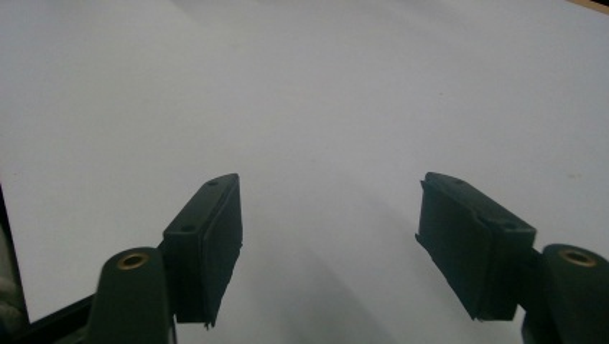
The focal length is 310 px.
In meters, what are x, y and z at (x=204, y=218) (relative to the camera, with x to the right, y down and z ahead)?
(-0.023, 0.011, 0.072)

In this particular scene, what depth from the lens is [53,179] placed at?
6.37 inches

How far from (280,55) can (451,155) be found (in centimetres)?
14.7

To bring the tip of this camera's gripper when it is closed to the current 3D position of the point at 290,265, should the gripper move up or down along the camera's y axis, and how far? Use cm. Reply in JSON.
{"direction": "down", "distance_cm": 3.5}

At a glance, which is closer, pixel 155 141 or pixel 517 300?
pixel 517 300

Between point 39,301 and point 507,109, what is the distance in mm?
280

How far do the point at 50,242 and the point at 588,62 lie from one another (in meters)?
0.39

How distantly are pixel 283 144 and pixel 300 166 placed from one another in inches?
0.79

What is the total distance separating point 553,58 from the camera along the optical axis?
0.858ft

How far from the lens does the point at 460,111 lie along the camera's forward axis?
0.21 m

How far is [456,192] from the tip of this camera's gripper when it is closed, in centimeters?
4.3

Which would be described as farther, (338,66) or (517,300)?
(338,66)

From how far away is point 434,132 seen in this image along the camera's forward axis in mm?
197

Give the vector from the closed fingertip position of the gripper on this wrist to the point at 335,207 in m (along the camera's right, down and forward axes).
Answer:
(0.007, 0.011, 0.046)

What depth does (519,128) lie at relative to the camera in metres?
0.20

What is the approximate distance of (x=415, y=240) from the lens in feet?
0.49

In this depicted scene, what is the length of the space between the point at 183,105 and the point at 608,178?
0.850 ft

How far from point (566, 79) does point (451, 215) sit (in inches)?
9.63

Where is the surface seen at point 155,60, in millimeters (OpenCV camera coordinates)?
(-111, -84, 234)

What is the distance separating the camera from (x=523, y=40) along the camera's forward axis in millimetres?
278

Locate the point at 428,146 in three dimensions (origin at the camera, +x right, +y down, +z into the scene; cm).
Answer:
(7.5, -1.5, 18.8)

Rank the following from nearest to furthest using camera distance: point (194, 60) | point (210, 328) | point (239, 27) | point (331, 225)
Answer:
point (210, 328)
point (331, 225)
point (194, 60)
point (239, 27)

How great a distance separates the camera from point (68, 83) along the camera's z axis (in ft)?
0.69

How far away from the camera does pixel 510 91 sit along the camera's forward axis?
0.23 metres

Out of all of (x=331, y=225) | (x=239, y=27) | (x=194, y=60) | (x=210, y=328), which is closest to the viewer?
(x=210, y=328)

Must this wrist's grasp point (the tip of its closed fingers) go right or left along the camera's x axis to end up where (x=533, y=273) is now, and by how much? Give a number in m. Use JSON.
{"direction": "right", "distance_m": 0.039}
